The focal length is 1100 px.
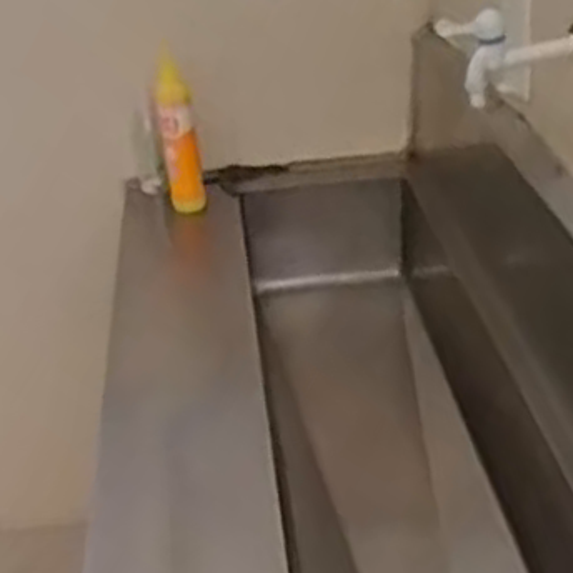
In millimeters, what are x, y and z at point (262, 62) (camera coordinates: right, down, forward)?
(-42, -382, 1908)

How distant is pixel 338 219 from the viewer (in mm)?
1967

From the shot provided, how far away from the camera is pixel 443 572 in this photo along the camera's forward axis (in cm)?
140.5

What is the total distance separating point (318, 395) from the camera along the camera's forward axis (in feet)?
5.708

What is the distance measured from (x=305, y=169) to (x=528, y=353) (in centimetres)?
67.0

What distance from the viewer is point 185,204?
1.840 metres

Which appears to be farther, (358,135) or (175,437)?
(358,135)

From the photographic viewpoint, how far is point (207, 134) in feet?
6.471

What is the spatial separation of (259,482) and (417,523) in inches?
16.51

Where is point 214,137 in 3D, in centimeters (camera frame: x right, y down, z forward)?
(-13.0, -26.5, 198.0)

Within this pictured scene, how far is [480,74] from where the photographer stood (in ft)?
3.855

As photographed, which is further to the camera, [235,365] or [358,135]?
[358,135]

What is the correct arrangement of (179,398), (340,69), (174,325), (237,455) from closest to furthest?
1. (237,455)
2. (179,398)
3. (174,325)
4. (340,69)

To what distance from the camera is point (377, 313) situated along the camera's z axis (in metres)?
1.854

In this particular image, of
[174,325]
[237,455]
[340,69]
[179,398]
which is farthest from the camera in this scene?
[340,69]

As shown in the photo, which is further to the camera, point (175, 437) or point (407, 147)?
point (407, 147)

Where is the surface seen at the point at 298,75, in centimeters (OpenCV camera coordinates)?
(2.1, -36.1, 191.6)

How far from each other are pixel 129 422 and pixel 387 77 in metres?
0.856

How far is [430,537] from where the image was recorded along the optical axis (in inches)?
57.76

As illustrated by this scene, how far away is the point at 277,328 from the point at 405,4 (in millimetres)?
575

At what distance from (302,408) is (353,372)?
0.108m

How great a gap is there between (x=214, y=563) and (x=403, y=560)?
1.593ft

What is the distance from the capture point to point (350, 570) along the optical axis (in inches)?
57.59
